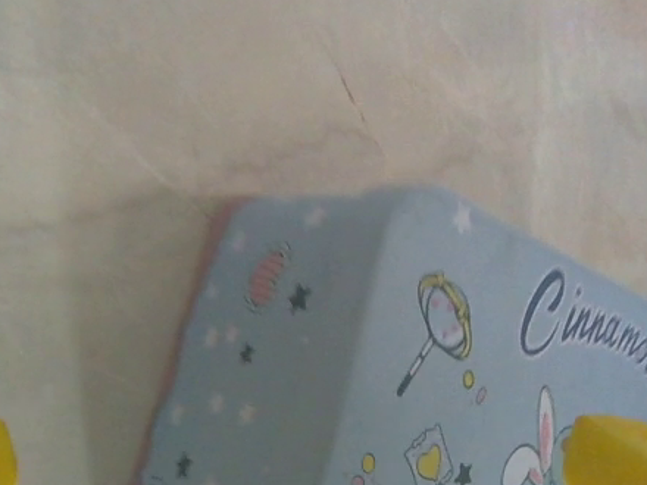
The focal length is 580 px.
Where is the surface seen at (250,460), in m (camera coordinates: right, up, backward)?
(-0.015, -0.046, -0.120)

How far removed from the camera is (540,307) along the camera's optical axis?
14.2 centimetres

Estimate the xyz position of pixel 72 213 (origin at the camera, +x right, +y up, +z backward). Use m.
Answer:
(-0.065, 0.007, -0.145)

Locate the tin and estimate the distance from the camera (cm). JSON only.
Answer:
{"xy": [410, 390], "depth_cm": 11.7}

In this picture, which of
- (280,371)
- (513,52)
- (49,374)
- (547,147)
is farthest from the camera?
(547,147)

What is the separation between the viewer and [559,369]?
0.150 meters

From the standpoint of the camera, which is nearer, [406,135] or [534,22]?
[406,135]

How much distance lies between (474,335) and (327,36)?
11.5 centimetres

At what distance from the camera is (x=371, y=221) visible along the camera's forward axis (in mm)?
114

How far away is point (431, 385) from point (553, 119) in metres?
0.200

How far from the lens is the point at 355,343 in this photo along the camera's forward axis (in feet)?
0.355

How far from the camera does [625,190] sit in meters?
0.327

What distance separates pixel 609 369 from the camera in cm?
16.6

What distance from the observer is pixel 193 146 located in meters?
0.165

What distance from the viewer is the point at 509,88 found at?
25.7 centimetres

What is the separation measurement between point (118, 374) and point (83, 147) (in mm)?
62

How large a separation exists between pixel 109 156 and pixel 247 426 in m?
0.079

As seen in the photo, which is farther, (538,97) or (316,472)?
(538,97)
